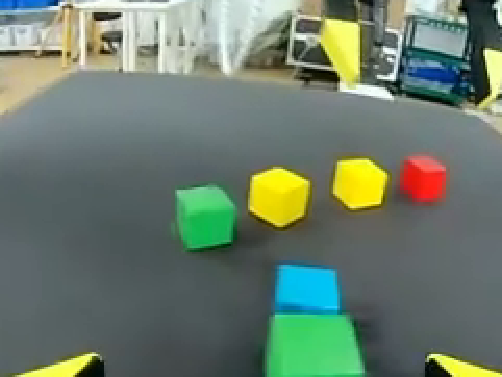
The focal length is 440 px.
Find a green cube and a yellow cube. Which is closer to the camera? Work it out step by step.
Green cube: at (315, 363), depth ≈ 14.2 cm
Yellow cube: at (278, 192), depth ≈ 31.1 cm
Depths: 14.2 < 31.1
Closer: green cube
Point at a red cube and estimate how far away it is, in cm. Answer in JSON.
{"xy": [421, 176], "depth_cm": 37.8}
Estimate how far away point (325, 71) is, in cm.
366.3
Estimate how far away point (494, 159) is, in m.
0.52
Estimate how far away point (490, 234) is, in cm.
35.1
